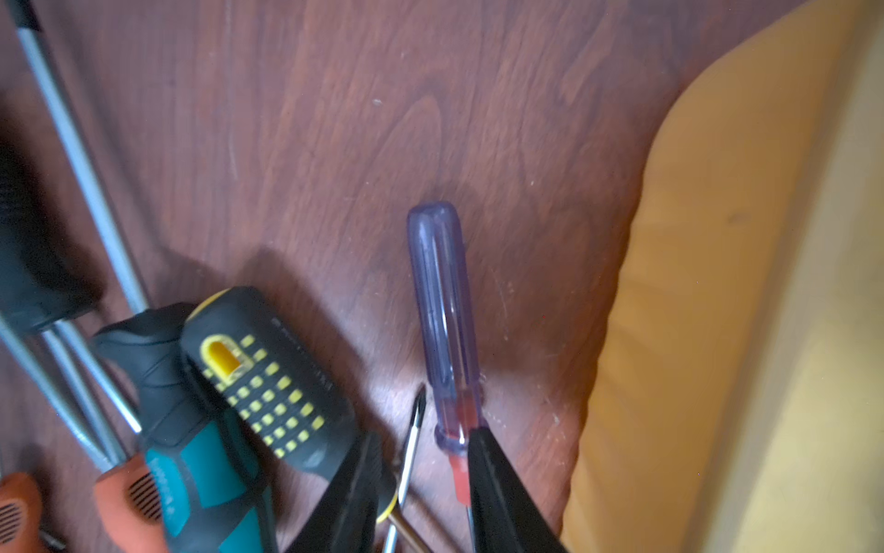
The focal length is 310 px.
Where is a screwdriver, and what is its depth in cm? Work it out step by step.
Position in the image: (434, 221)
Opposite edges: (427, 376), (478, 369)
Span in pixels = √((478 - 427)² + (376 - 369)²) = 51 px
Physical span ≈ 1.8 cm
Depth = focal length × physical span / span in pixels = 310 × 1.8 / 51 = 10.9 cm
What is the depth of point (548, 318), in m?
0.118
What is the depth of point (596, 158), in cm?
10.8
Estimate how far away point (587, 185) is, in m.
0.109
